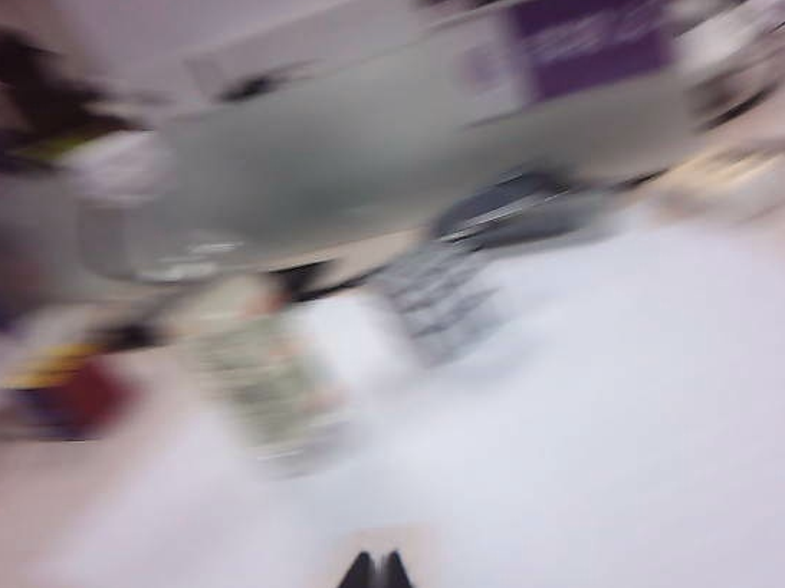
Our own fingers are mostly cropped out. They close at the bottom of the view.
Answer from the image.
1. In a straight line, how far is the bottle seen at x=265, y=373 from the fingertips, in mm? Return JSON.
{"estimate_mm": 272}
